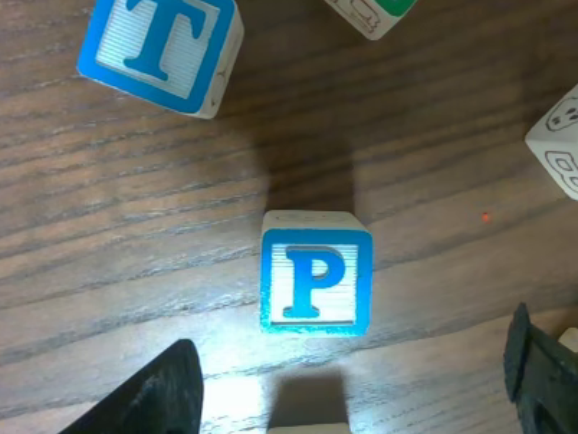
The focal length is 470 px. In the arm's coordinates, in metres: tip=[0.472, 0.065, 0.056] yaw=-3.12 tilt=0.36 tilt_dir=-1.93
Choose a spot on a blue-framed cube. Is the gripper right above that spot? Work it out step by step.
Blue-framed cube: at (315, 249)
Where the gripper would land: (329, 324)
Error right in the image ≈ -0.004 m
Error up in the image ≈ 0.020 m
Image right, in the arm's axes = (cos(yaw), sin(yaw)) = (cos(-3.12), sin(-3.12)) = (-1.000, -0.022)
Image up, in the arm's axes = (-sin(yaw), cos(yaw)) = (0.022, -1.000)
Move = error right × image right + error up × image up = -0.004 × (-1.000, -0.022) + 0.020 × (0.022, -1.000) = (0.004, -0.020) m
Goal = tip + move = (0.472, 0.065) + (0.004, -0.020) = (0.476, 0.045) m
Distance to move = √(0.004² + (-0.020)²) = 0.02040 m
Lined up (within 0.02 m)? 0.02040 ≥ 0.02, so no
